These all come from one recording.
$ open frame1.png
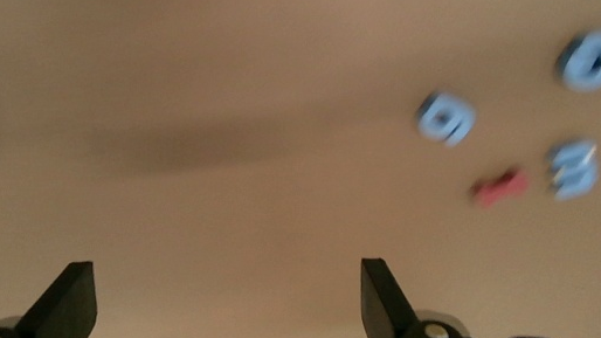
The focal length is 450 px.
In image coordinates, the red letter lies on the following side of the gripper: right.
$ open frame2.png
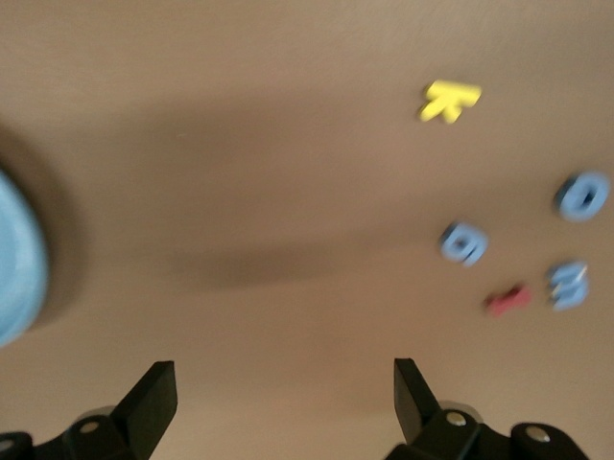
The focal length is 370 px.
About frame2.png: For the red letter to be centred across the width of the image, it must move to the left.
